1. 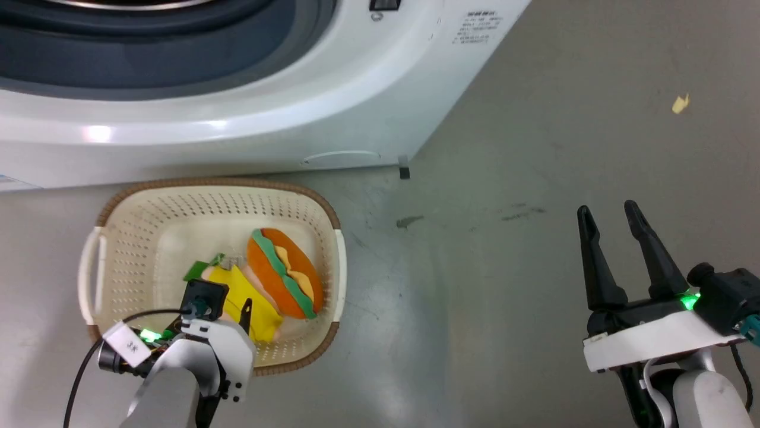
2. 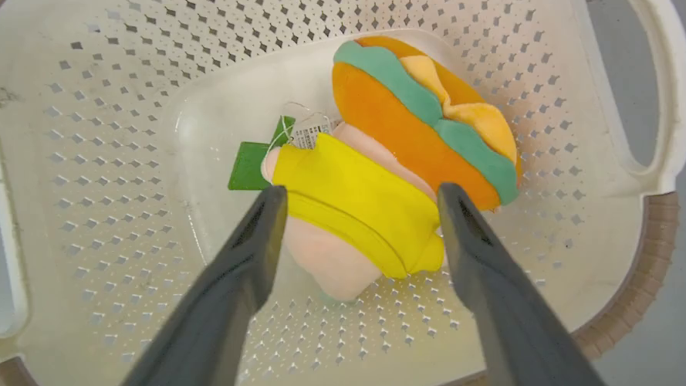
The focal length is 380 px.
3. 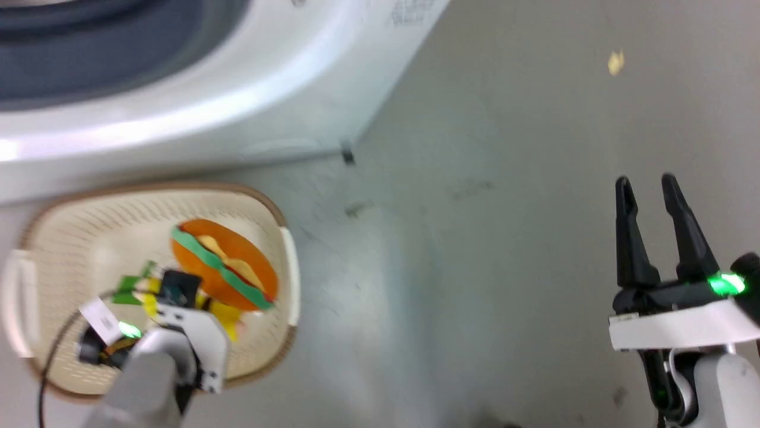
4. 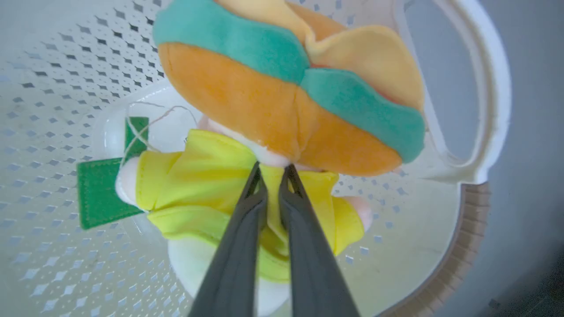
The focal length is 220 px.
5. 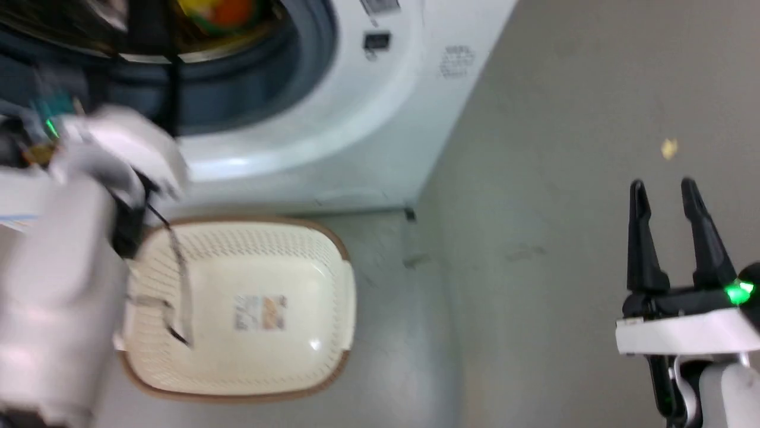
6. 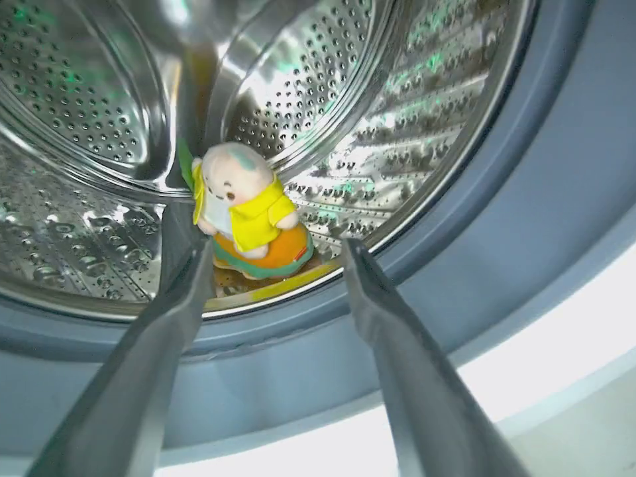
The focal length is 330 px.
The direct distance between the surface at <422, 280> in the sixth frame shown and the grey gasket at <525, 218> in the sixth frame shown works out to 6.7 centimetres.
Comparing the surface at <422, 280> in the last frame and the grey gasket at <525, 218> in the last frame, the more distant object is the surface at <422, 280> in the last frame.
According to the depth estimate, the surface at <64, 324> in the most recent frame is 17.5 centimetres from the camera.
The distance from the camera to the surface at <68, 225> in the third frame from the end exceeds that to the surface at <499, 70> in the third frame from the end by 7.7 centimetres.
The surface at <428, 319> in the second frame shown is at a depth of 21.2 centimetres.
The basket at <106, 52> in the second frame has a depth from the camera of 23.2 centimetres.
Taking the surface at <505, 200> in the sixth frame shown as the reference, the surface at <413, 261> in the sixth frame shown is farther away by 4.3 centimetres.
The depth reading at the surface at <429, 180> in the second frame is 23.2 centimetres.
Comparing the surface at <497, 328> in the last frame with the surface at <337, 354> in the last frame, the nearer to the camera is the surface at <497, 328> in the last frame.
